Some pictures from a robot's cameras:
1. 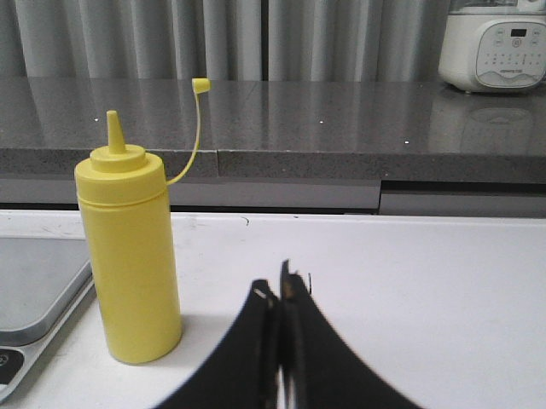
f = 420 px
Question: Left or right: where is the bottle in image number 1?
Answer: left

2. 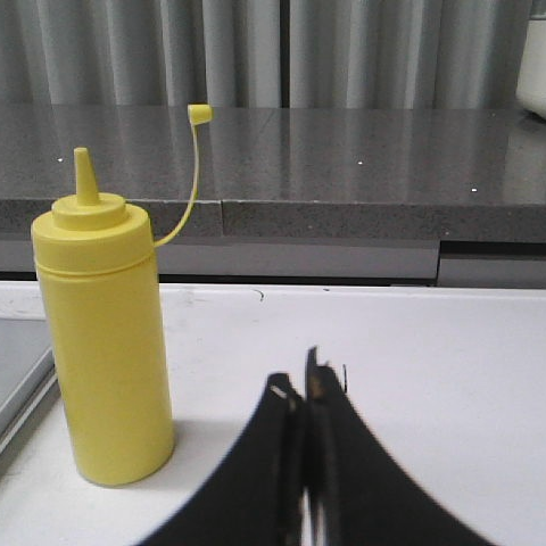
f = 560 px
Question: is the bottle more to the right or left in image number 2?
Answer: left

